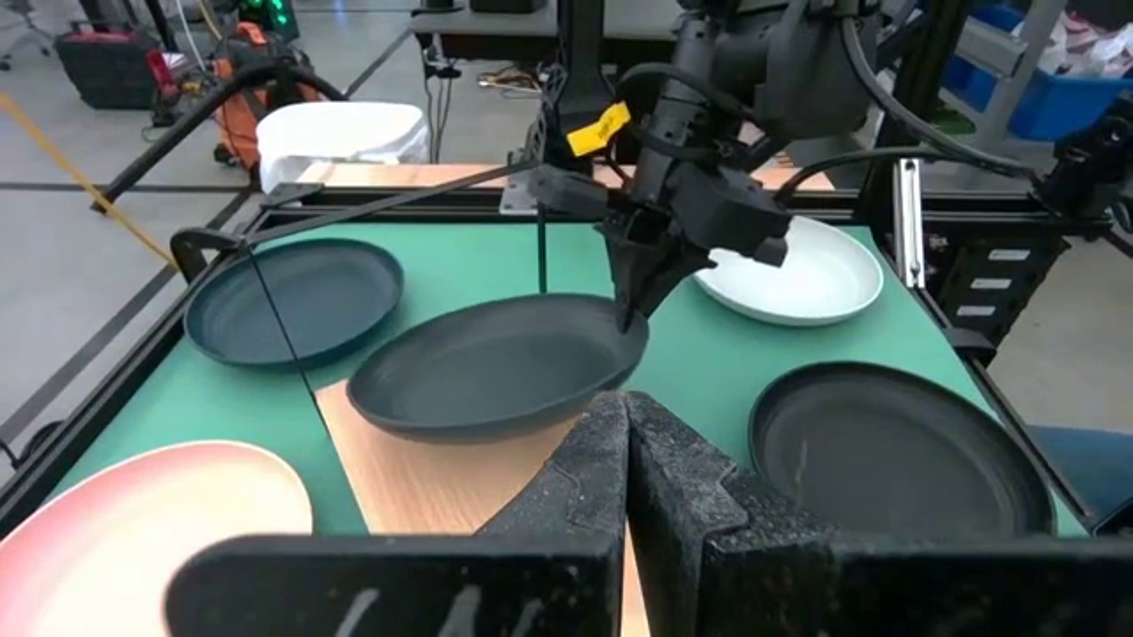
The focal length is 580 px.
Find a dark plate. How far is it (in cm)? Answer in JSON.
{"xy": [498, 368], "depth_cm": 38.8}
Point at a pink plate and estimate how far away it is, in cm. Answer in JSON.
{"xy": [92, 556], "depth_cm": 36.0}
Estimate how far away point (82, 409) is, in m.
0.447
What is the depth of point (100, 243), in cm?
222.0
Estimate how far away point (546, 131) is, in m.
0.612
